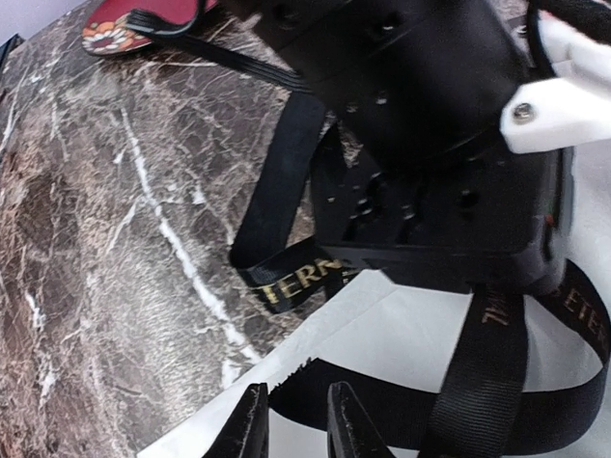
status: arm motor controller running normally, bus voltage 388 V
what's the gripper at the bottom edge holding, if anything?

nothing

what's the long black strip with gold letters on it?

a ribbon

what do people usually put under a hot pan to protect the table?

a trivet

Who's farther from the camera here, the ribbon at <279, 190> or point <342, 442>?

The ribbon at <279, 190>.

Based on this photo, what's the distance between point <82, 444> and the ribbon at <279, 190>? Use cm. A rough figure will do.

Approximately 19 centimetres.

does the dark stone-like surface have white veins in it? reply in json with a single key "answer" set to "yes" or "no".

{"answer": "yes"}

Work out how far point <34, 377> is from the camera's viewpoint. Use cm. A rough figure will do.

Approximately 14 centimetres.

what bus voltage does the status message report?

388 V

